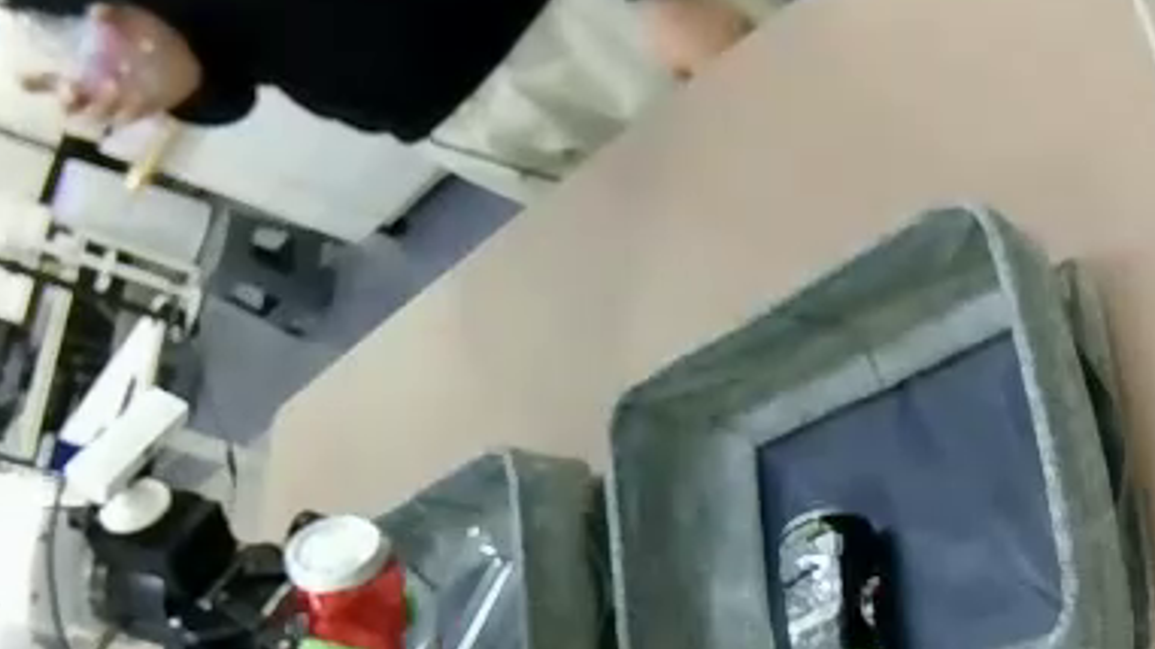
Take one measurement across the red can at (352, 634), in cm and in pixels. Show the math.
True span ≈ 5.1 cm
Edge pixels: (306, 645), (403, 624)
Span in pixels = √((403 − 306)² + (645 − 624)²) = 99 px
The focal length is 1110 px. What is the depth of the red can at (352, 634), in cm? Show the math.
Distance from the camera = focal length × true span / span in pixels = 1110 × 5.1 / 99 = 57.2 cm
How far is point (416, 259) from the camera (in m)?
3.36
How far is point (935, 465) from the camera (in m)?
0.57
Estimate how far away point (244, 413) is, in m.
4.24
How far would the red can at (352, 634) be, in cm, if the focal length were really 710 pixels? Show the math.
Distance from the camera = focal length × true span / span in pixels = 710 × 5.1 / 99 = 36.6 cm
